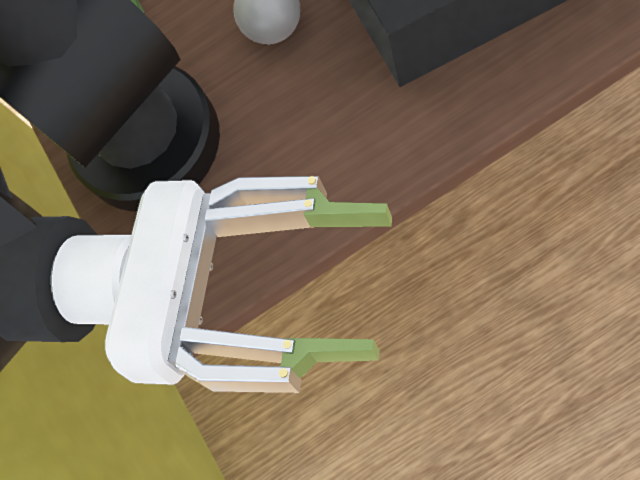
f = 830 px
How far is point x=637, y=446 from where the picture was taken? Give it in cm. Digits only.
121.4
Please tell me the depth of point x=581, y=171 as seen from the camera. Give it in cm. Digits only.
135.8
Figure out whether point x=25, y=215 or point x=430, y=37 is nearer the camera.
point x=25, y=215
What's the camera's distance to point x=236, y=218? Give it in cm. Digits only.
46.6
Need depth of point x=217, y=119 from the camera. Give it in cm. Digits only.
70.5
